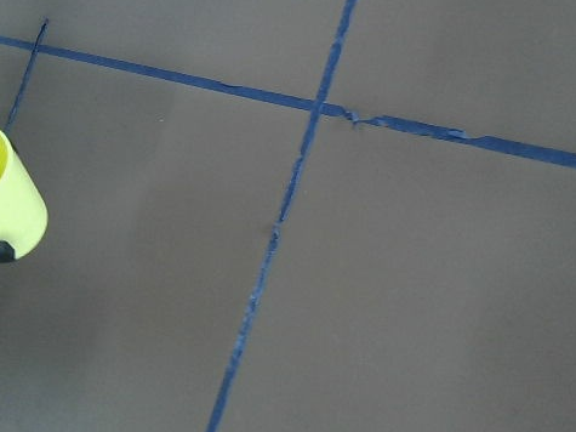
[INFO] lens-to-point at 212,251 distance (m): 0.502
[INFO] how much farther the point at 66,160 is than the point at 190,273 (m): 0.100
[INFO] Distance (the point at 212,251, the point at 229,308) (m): 0.053
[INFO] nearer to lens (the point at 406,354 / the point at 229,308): point at 406,354
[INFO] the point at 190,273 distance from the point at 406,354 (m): 0.204
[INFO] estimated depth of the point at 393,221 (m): 0.431
